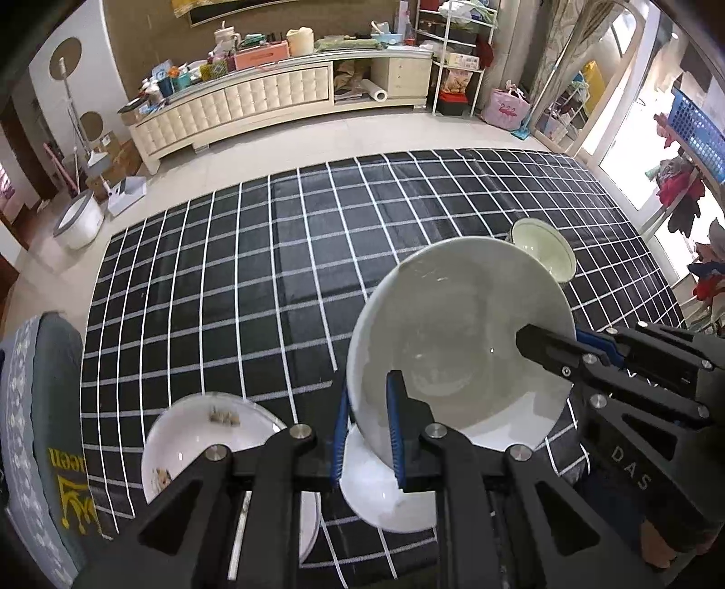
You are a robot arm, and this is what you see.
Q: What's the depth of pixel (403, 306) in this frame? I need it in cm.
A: 14.0 centimetres from the camera.
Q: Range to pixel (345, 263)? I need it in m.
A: Around 0.336 metres.
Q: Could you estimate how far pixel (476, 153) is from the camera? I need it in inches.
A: About 18.6 inches.
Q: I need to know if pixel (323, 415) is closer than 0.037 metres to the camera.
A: no
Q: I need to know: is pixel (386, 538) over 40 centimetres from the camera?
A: no
